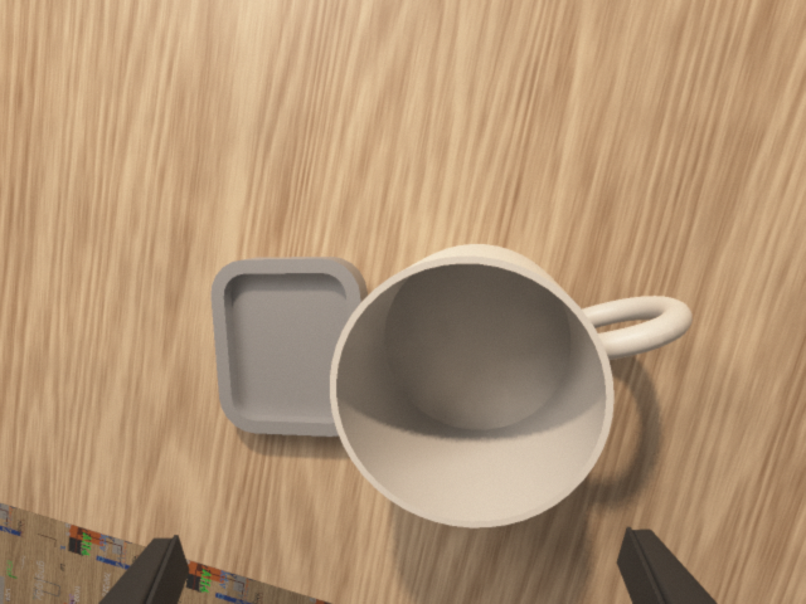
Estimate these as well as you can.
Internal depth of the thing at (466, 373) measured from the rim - 83 millimetres
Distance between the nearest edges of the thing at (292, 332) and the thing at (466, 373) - 6 millimetres
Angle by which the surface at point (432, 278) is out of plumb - 90 degrees
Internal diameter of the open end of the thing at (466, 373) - 92 millimetres
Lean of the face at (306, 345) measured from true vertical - 90 degrees
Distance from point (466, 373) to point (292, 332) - 91 millimetres
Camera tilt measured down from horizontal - 77 degrees
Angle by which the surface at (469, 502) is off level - 90 degrees
